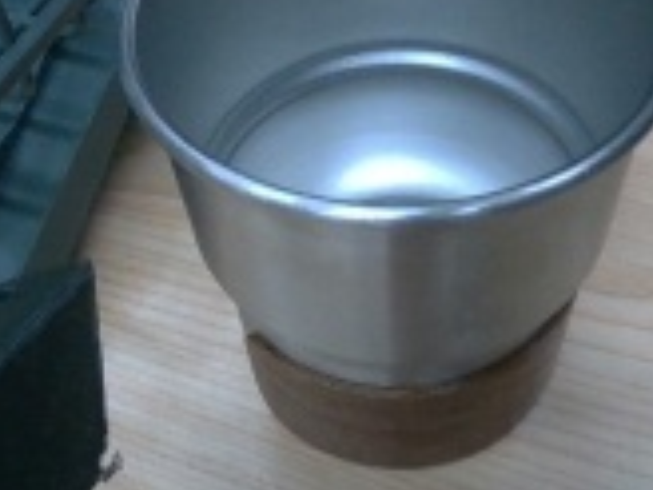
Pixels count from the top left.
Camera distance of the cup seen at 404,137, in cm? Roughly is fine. About 16 cm
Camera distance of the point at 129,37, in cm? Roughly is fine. About 12 cm
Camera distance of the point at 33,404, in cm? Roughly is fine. About 8 cm
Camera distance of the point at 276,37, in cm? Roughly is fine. About 16 cm
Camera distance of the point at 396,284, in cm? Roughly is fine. About 11 cm
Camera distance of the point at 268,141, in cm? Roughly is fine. About 16 cm
